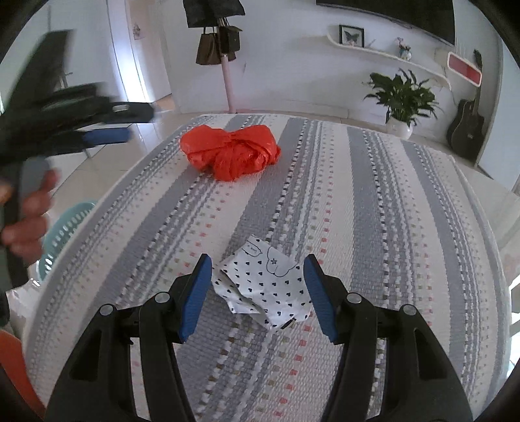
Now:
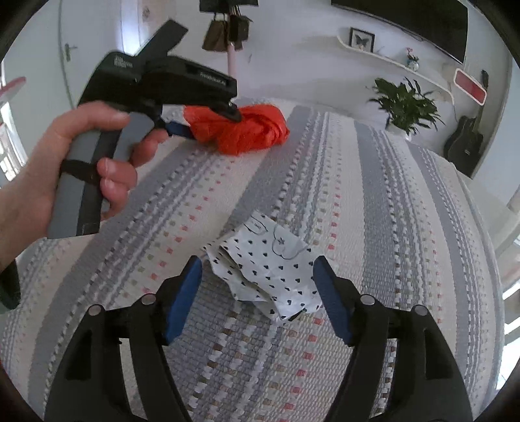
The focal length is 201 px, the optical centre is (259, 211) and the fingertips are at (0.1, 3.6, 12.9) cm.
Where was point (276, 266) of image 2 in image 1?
[270, 282]
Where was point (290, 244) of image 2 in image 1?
[282, 263]
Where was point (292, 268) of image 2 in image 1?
[283, 284]
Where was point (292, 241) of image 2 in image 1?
[283, 261]
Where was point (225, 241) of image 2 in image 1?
[225, 265]
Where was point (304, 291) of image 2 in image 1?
[293, 303]
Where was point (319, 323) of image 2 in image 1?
[308, 330]
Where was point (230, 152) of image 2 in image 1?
[225, 179]
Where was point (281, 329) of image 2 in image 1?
[275, 336]
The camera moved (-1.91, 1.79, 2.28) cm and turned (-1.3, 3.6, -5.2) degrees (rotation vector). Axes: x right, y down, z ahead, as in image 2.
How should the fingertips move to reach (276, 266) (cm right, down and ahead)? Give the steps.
Match in image 1: (270, 282)
Lens distortion: small
Corrected for the turn = (270, 282) rotated by (1.3, -3.6, 5.2) degrees = (251, 277)
Parallax in x = 251 - 276 = -25 px
Pixels from centre = 251 - 259 = -8 px
Depth = (focal length * move right - pixels from centre * move ahead) / parallax = (201 * (-1.91) - (-8) * 2.28) / (-25) = (-383.91 - (-18.24)) / (-25) = -365.67 / (-25) = 14.6 cm
Right of the camera = (x - centre x) * depth / focal length = (276 - 259) * 14.6 / 201 = 1.2 cm
Down from the camera = (y - centre y) * depth / focal length = (266 - 211) * 14.6 / 201 = 4.0 cm
From the fingertips = (right, down, depth) - fingertips = (1.2, 4.0, 14.6) - (0.1, 3.6, 12.9) = (1.1, 0.4, 1.7) cm
Would closing now pinch that exact spot? no
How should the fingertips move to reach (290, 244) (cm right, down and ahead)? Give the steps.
Match in image 1: (282, 263)
Lens distortion: small
Corrected for the turn = (282, 263) rotated by (1.3, -3.6, 5.2) degrees = (265, 259)
Parallax in x = 265 - 290 = -25 px
Pixels from centre = 265 - 259 = 6 px
Depth = (focal length * move right - pixels from centre * move ahead) / parallax = (201 * (-1.91) - 6 * 2.28) / (-25) = (-383.91 - 13.68) / (-25) = -397.59 / (-25) = 15.9 cm
Right of the camera = (x - centre x) * depth / focal length = (290 - 259) * 15.9 / 201 = 2.5 cm
Down from the camera = (y - centre y) * depth / focal length = (244 - 211) * 15.9 / 201 = 2.6 cm
From the fingertips = (right, down, depth) - fingertips = (2.5, 2.6, 15.9) - (0.1, 3.6, 12.9) = (2.4, -1.0, 3.0) cm
Would closing now pinch that exact spot? no
